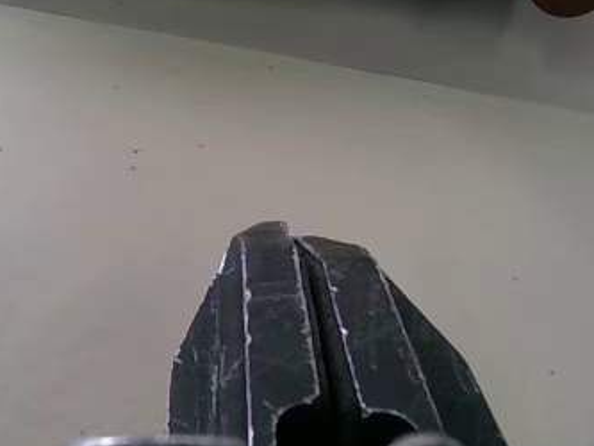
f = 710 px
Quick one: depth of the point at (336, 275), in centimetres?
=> Roughly 7.8 centimetres from the viewpoint.
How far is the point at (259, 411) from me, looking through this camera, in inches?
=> Approximately 2.4 inches.
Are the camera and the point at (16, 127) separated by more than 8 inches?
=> No
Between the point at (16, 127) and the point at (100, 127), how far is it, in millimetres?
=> approx 20 millimetres
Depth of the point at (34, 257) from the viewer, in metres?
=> About 0.138 metres from the camera.
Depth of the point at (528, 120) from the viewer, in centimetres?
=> About 18.4 centimetres.
